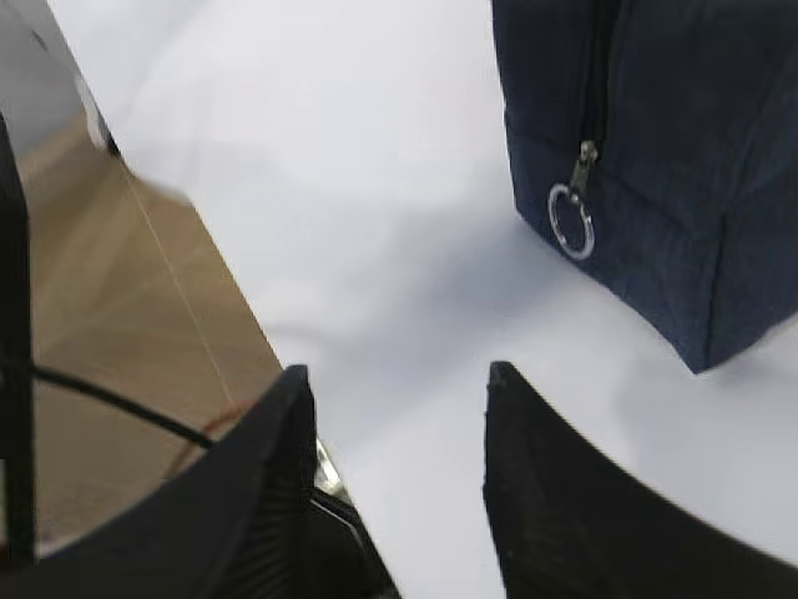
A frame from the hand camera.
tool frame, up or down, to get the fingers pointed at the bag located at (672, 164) It's up.
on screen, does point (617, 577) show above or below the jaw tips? In the image, point (617, 577) is below the jaw tips.
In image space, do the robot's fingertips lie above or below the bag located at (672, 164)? The robot's fingertips appear below the bag located at (672, 164) in the picture.
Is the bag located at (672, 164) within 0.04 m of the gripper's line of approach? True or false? false
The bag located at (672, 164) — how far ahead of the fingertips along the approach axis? I'd say 8.7 cm.
